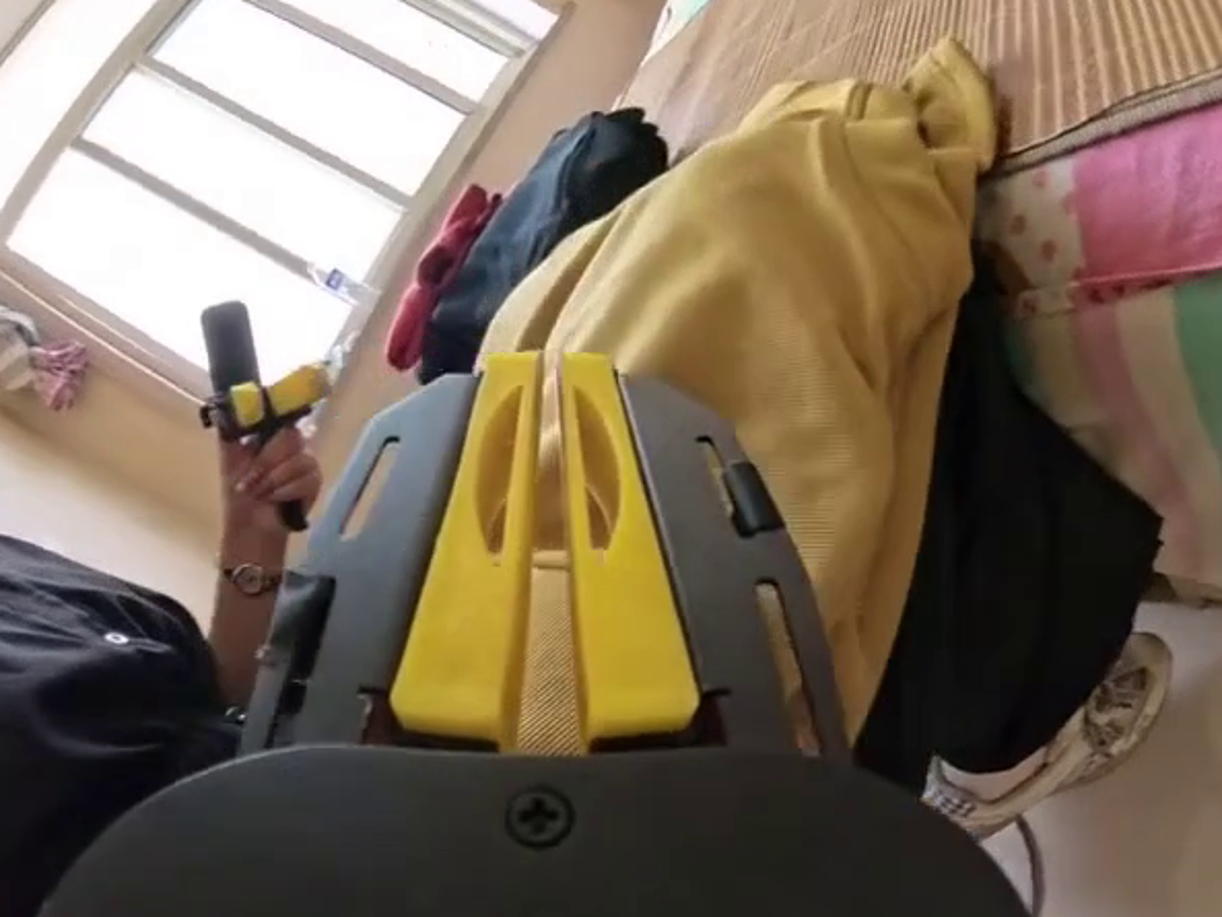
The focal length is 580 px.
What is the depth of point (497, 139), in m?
1.698
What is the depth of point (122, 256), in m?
1.528
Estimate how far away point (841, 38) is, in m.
0.399
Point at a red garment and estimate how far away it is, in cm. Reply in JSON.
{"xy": [458, 231], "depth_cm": 83.6}
